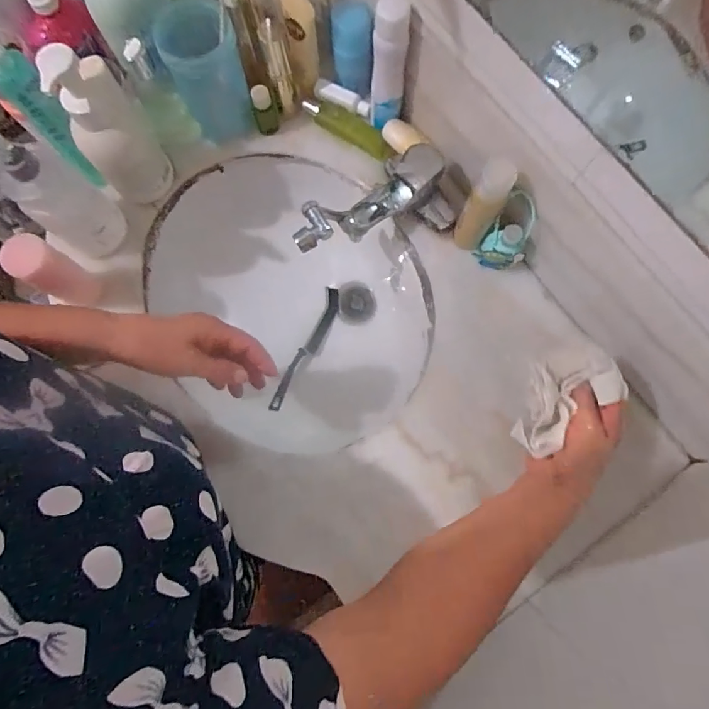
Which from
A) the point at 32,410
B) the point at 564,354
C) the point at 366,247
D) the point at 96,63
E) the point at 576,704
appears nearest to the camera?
the point at 32,410

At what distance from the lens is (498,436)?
1.741 feet

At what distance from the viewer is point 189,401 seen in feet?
1.879

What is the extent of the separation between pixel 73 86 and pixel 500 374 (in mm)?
555

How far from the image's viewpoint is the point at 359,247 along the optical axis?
760 mm

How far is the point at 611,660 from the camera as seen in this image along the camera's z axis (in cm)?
37.1

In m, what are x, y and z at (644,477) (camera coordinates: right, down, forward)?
(0.336, 0.142, 0.540)

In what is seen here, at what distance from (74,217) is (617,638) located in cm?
70.4

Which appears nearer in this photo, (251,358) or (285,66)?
(251,358)

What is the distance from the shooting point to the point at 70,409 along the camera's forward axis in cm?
31.7

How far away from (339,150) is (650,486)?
0.567 m

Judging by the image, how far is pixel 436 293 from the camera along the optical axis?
0.595m

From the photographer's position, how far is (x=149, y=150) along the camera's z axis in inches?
21.82

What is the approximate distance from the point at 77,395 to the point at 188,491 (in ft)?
0.353

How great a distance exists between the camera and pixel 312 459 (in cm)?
56.5

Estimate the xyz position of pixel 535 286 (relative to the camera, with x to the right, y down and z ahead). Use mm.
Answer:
(222, -83, 572)

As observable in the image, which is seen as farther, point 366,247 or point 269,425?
point 366,247

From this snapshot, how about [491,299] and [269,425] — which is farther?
[269,425]

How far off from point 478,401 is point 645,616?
24.7 centimetres

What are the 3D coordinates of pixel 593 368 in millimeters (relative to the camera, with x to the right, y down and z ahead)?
(231, 14, 451)

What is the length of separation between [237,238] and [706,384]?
63.8 cm

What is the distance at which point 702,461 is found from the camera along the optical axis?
517 millimetres

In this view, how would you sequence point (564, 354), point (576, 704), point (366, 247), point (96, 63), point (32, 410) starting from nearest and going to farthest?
point (32, 410) → point (576, 704) → point (564, 354) → point (96, 63) → point (366, 247)
